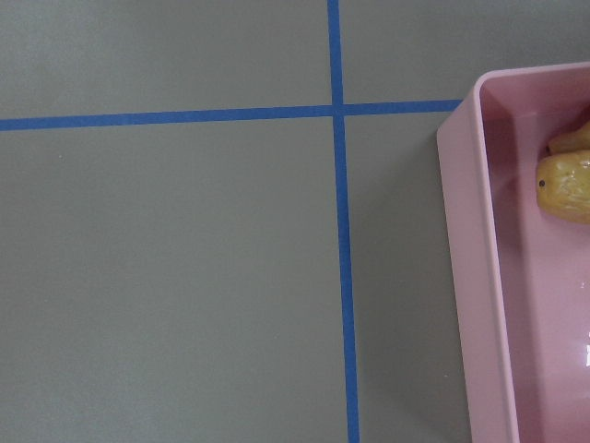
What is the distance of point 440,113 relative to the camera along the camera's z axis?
15.02 inches

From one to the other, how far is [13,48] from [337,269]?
0.348m

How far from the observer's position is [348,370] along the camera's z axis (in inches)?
14.83

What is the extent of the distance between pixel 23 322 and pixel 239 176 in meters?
0.228

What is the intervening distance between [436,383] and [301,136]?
248mm

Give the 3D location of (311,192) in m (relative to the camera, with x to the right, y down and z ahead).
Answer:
(0.014, -0.028, 0.379)

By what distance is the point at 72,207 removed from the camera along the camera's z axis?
1.235 ft

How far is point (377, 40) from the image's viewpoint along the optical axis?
38.2 cm

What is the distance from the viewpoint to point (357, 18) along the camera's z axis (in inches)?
15.04

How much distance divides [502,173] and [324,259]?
0.173 m

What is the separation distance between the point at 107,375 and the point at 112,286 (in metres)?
0.077

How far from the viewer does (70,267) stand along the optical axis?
1.232ft

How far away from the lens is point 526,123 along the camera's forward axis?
377mm

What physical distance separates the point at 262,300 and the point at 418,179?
17.4cm

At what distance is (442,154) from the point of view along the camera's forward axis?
367mm

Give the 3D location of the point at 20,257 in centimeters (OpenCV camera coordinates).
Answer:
(-24.1, 2.9, 37.5)

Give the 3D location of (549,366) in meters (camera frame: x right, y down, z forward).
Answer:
(0.223, 0.125, 0.374)

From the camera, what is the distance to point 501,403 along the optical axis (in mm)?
288
